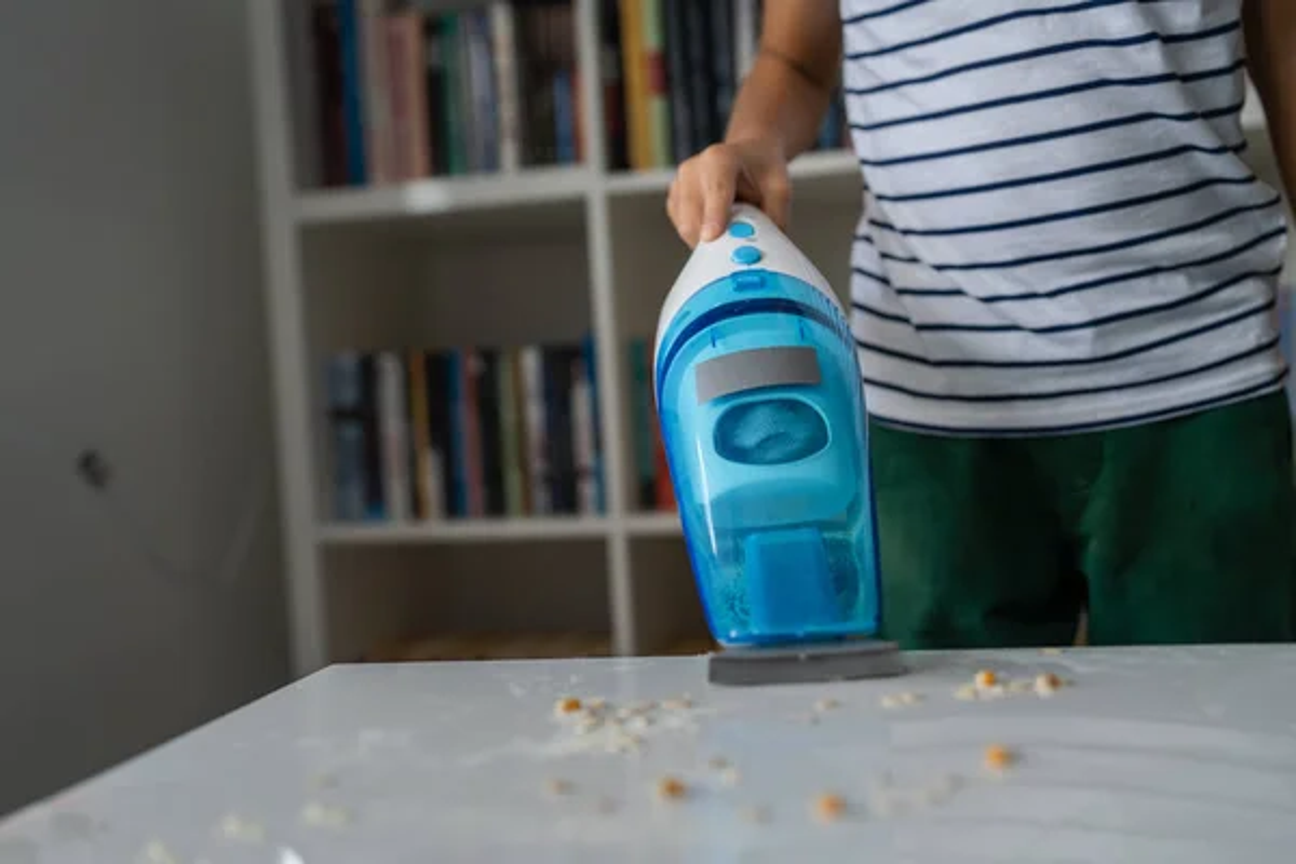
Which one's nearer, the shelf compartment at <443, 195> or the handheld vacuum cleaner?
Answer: handheld vacuum cleaner
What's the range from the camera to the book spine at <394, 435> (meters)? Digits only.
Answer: 2.54
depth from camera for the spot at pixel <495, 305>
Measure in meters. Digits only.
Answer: 2.81
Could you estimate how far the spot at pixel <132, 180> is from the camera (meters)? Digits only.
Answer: 2.48
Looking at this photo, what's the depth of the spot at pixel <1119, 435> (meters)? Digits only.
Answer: 1.54
